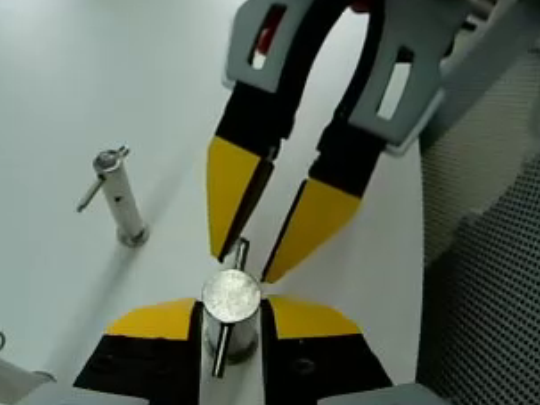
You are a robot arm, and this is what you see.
Q: Looking at this photo, what's the depth of the upright metal pin at pixel column 230, row 300?
A. 0.263 metres B. 0.560 metres C. 0.058 metres D. 0.123 metres
A: D
Q: Who's closer to the camera, the point at column 113, row 70 or the point at column 394, row 275?
A. the point at column 394, row 275 B. the point at column 113, row 70
A: A
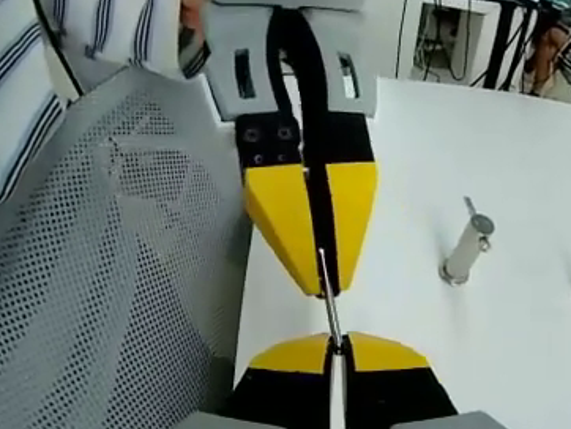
Q: Looking at this photo, what's the depth of the point at column 279, row 207?
A. 0.111 metres B. 0.225 metres
A: A
Q: Who's closer to the camera, the point at column 393, row 333 or the point at column 426, row 68?
A. the point at column 426, row 68 B. the point at column 393, row 333
A: B
